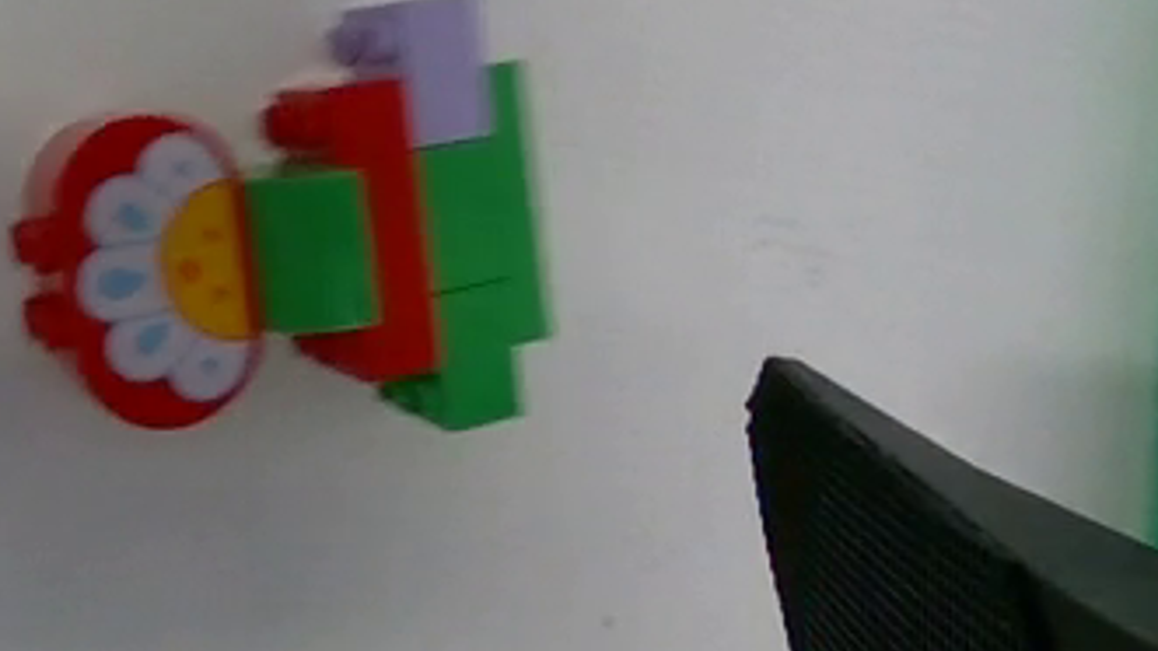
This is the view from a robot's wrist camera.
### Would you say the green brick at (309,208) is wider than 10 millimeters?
yes

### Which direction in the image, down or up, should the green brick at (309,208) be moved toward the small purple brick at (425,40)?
up

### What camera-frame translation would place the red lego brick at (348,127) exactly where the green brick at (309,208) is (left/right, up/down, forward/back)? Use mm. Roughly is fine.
left: 7 / down: 17 / back: 14

